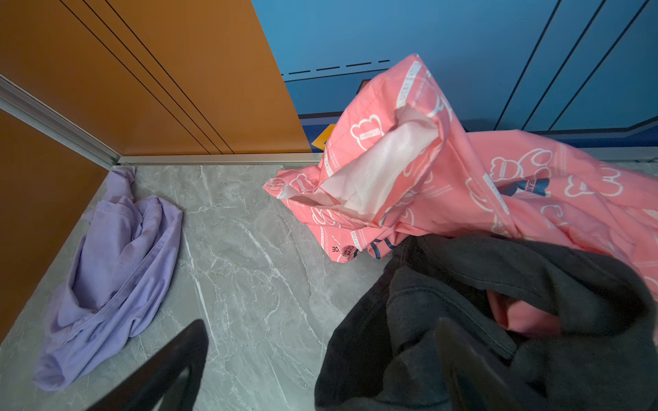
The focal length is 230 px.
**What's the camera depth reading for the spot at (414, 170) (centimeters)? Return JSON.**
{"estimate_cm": 15.7}

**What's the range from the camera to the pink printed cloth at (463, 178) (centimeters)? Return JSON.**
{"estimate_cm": 19.4}

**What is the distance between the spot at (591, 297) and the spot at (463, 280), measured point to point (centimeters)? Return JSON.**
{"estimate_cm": 8.6}

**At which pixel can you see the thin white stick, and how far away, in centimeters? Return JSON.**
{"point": null, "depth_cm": null}

